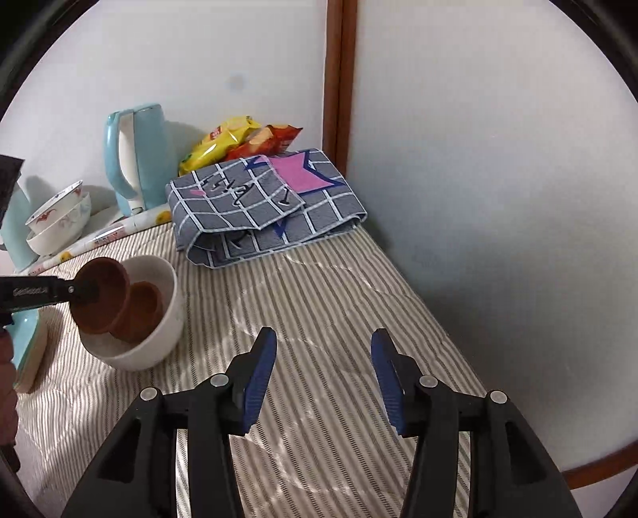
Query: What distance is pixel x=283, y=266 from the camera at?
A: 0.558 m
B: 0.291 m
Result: B: 0.291 m
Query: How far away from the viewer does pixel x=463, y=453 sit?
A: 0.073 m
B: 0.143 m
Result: B: 0.143 m
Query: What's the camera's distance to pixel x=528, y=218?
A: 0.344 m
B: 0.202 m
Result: B: 0.202 m
